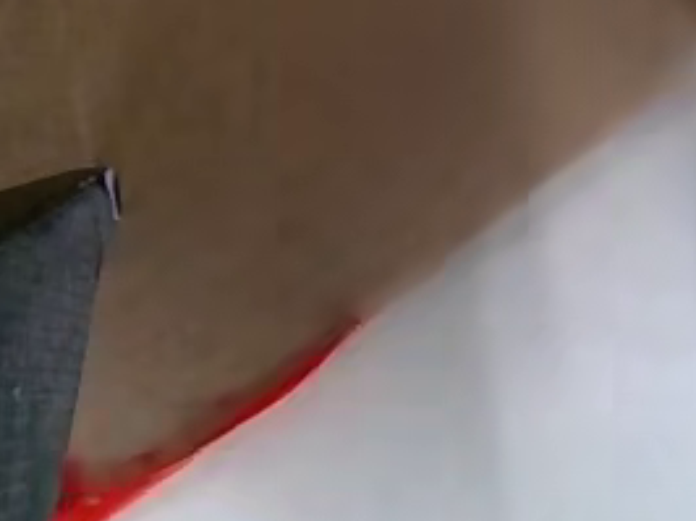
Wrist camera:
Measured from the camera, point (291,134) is 10 centimetres away.
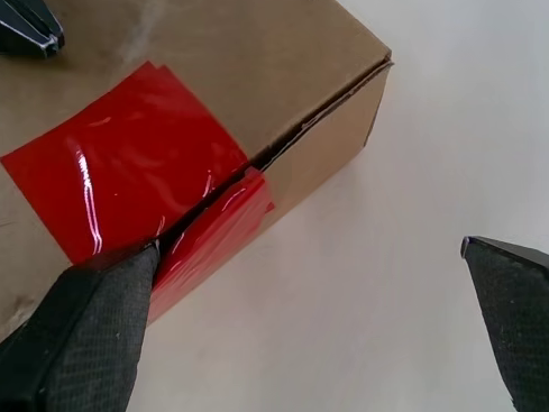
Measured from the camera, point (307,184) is 15 centimetres away.
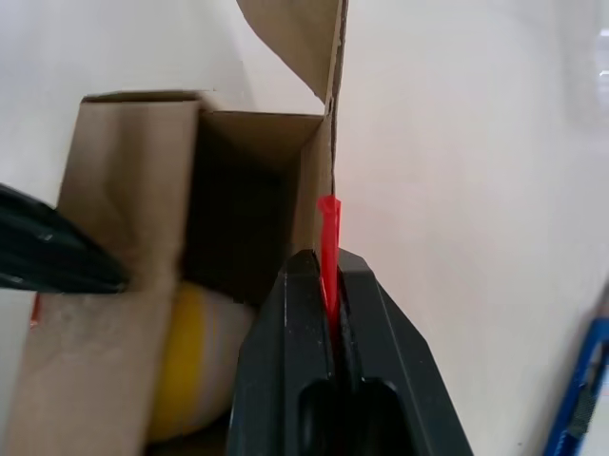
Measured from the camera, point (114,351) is 11 centimetres away.
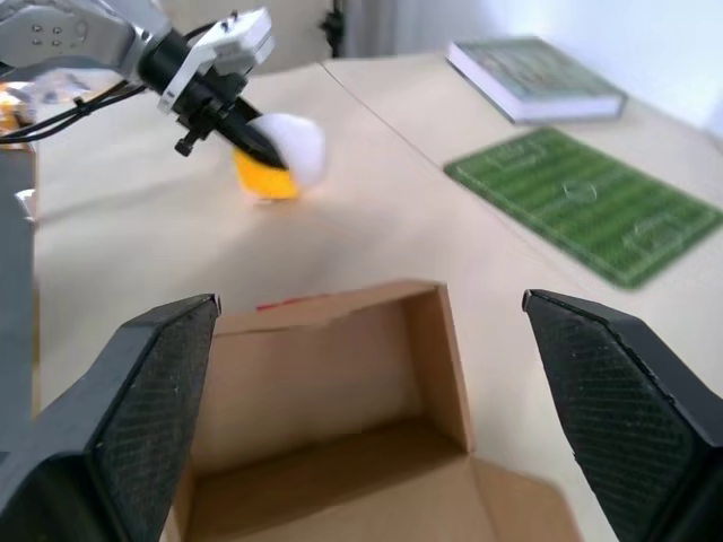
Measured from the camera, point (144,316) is 8 centimetres away.
